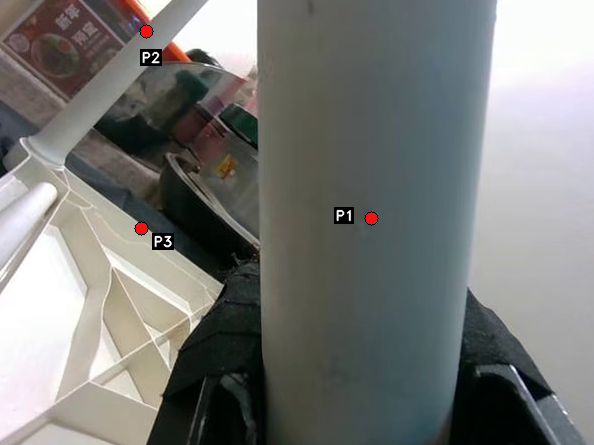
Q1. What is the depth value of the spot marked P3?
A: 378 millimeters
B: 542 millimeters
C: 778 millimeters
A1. B: 542 millimeters

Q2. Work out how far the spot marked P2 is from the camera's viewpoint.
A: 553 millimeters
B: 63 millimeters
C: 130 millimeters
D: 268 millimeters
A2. A: 553 millimeters

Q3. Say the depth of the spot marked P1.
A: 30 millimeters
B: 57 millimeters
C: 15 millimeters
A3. B: 57 millimeters

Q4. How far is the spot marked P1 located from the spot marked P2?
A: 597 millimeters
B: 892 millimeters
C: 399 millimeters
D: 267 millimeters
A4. A: 597 millimeters

